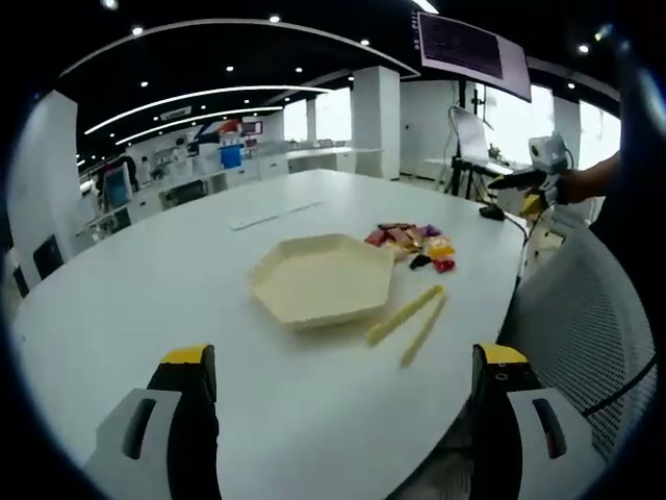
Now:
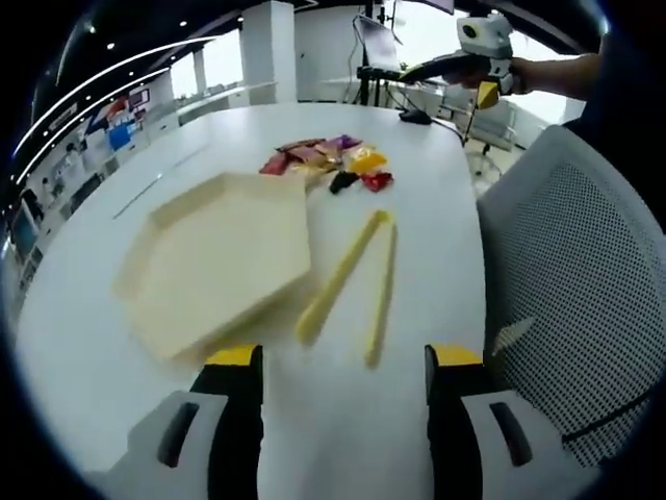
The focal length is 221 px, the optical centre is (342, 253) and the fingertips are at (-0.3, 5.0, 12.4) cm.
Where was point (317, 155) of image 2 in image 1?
[407, 238]
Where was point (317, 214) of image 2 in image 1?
[397, 279]
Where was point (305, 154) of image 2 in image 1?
[398, 235]
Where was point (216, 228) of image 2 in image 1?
[329, 269]
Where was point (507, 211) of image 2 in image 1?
[532, 301]
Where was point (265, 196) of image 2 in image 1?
[366, 258]
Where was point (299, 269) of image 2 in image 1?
[379, 303]
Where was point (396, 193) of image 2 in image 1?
[455, 276]
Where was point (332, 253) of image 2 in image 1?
[399, 303]
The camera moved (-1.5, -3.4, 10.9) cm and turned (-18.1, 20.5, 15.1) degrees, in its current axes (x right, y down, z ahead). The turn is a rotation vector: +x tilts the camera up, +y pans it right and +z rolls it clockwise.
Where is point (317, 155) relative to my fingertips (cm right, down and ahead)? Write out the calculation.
Same point in image 1: (407, 238)
Lens distortion: small
Corrected for the turn = (407, 238) rotated by (18.1, -20.5, -15.1) degrees = (312, 159)
Parallax in x = 312 - 317 = -5 px, too small to triangulate
Depth: about 28.5 cm
Right of the camera: about -3.4 cm
Down from the camera: about -13.6 cm
From the fingertips = (right, down, depth) - fingertips = (-3.4, -13.6, 28.5) - (-0.3, 5.0, 12.4) = (-3.1, -18.6, 16.1) cm
If I closed now, would that point be between the fingertips? no
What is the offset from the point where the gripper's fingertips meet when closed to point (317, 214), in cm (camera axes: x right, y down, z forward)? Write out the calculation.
Same point in image 1: (397, 279)
Lens distortion: small
Corrected for the turn = (397, 279) rotated by (18.1, -20.5, -15.1) degrees = (313, 204)
Parallax in y = 204 - 214 = -10 px
Pixels from centre = 204 - 253 = -49 px
Depth = (focal length * move down - pixels from centre * move ahead) / parallax = (221 * (-3.4) - (-49) * 10.9) / (-10) = (-751.4 - (-534.1)) / (-10) = -217.3 / (-10) = 21.7 cm
Right of the camera = (x - centre x) * depth / focal length = (317 - 342) * 21.7 / 221 = -2.5 cm
Down from the camera = (y - centre y) * depth / focal length = (214 - 253) * 21.7 / 221 = -3.8 cm
From the fingertips = (right, down, depth) - fingertips = (-2.5, -3.8, 21.7) - (-0.3, 5.0, 12.4) = (-2.2, -8.8, 9.3) cm
If I closed now, would that point be between the fingertips? no
